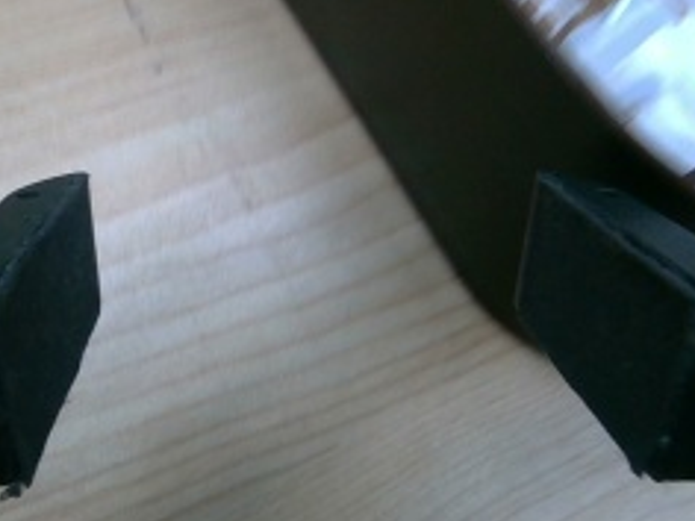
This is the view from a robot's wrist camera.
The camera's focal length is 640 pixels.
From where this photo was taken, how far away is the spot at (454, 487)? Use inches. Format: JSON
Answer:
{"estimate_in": 5.2}
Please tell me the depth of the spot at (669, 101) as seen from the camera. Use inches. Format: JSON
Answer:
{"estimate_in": 5.1}
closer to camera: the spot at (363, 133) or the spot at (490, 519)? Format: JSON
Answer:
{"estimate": "spot at (490, 519)"}
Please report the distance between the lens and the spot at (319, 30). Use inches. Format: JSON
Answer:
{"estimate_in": 6.4}
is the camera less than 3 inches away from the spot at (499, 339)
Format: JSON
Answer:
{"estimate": false}
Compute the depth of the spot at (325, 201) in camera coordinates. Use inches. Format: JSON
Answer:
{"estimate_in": 6.0}
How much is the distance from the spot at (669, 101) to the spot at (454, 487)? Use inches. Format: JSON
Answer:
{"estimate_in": 3.4}
